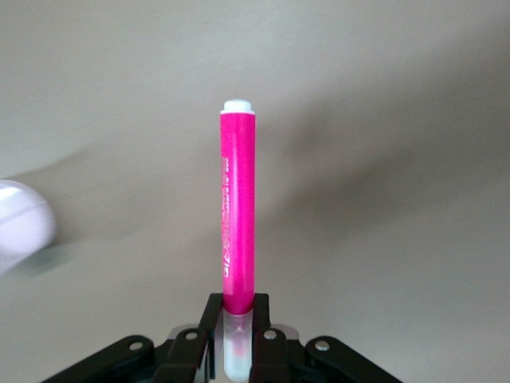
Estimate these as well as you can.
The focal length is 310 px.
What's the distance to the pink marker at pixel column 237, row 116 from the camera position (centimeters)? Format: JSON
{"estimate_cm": 12.6}
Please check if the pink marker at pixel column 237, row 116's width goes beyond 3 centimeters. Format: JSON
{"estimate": false}
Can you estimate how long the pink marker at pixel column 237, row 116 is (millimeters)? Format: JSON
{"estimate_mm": 96}
